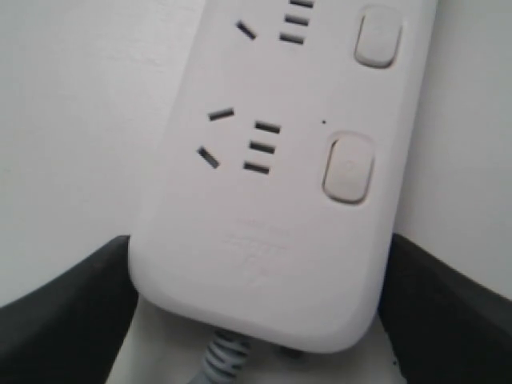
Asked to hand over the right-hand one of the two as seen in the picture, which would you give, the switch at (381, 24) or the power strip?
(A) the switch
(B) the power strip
(A)
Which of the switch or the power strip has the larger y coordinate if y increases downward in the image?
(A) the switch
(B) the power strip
(B)
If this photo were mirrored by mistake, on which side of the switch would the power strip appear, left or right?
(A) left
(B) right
(B)
